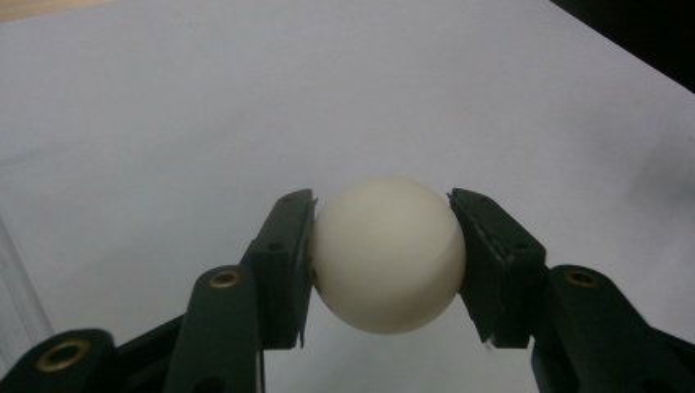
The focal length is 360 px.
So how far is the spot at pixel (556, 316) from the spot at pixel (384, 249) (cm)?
3.5 centimetres
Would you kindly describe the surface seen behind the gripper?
A plain, pale whitish-grey surface
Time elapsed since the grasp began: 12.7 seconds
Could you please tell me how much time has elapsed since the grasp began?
12.7 seconds have elapsed since the grasp began.
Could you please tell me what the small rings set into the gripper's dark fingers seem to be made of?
They seem to be made of a brass-coloured metal.
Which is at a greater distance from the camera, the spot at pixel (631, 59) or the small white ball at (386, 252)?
the spot at pixel (631, 59)
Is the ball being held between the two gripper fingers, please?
Yes, the ball is held between the two gripper fingers.
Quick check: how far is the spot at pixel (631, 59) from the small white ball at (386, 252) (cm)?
49.8 centimetres
